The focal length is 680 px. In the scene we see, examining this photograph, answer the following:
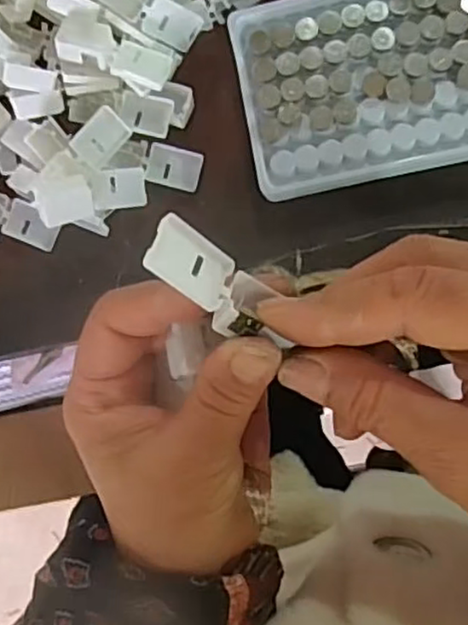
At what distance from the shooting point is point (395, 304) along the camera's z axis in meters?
0.185

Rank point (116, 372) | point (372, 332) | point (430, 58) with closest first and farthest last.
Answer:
point (372, 332) < point (116, 372) < point (430, 58)

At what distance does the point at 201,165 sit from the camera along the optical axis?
0.346 metres

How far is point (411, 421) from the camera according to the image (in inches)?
7.61

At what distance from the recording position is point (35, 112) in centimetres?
34.0

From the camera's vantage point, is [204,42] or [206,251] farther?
[204,42]

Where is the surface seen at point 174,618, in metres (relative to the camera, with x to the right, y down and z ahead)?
(-0.021, 0.109, 0.240)

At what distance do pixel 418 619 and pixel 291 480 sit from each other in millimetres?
188

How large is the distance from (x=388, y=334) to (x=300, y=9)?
0.712 feet

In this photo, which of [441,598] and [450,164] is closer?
[441,598]

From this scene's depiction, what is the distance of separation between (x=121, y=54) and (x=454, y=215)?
18.1 cm

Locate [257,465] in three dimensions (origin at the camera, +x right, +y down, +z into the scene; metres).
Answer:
(0.009, 0.056, 0.245)

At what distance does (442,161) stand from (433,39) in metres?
0.058

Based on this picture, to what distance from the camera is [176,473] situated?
0.227m

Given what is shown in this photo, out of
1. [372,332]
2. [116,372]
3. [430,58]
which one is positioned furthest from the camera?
[430,58]

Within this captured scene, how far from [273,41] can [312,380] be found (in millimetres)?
198

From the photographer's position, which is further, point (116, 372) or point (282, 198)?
point (282, 198)

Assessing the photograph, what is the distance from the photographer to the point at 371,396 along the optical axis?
7.78 inches

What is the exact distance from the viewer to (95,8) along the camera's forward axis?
1.096 ft

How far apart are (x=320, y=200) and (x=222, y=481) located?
16.7cm

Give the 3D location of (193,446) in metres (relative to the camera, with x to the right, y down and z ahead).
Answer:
(-0.013, 0.044, 0.223)

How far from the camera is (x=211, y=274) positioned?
0.208 m

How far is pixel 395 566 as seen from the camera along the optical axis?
275 mm
